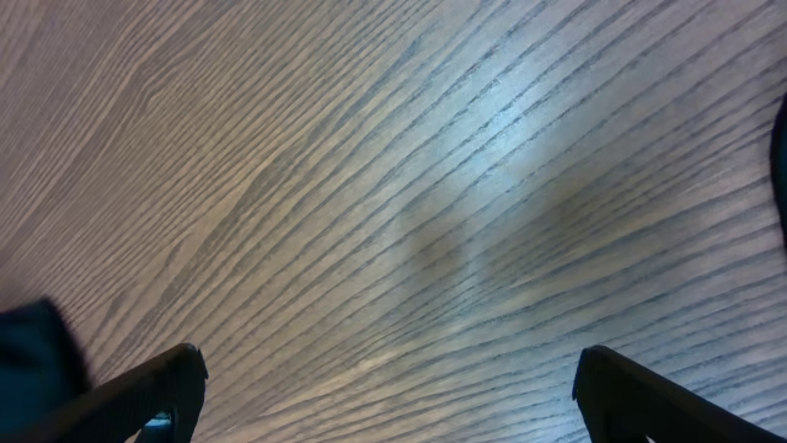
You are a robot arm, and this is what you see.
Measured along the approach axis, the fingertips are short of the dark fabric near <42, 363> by 15.7 centimetres.
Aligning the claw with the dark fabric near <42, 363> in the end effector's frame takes 26.8 centimetres to the left and 15.6 centimetres down.
